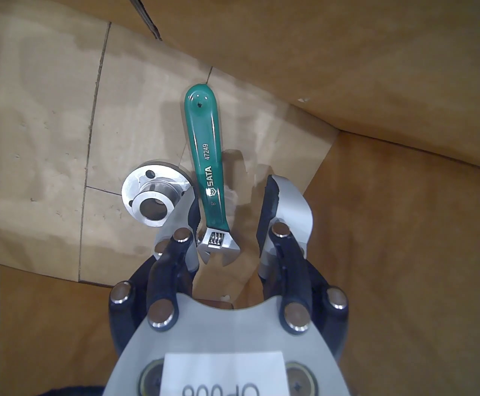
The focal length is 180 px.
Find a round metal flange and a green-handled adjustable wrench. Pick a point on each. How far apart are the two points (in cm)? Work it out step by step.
Round metal flange: at (152, 190), depth ≈ 12.6 cm
Green-handled adjustable wrench: at (200, 103), depth ≈ 11.3 cm
Gap in the image plane ≈ 6.6 cm
Depth gap = 12.6 - 11.3 = 1.3 cm
Straight-line distance = √(gap in the image plane² + depth gap²) = √(6.6² + 1.3²) = 6.7 cm
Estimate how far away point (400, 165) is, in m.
0.094
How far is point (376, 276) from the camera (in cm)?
9.1
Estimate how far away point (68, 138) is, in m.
0.117
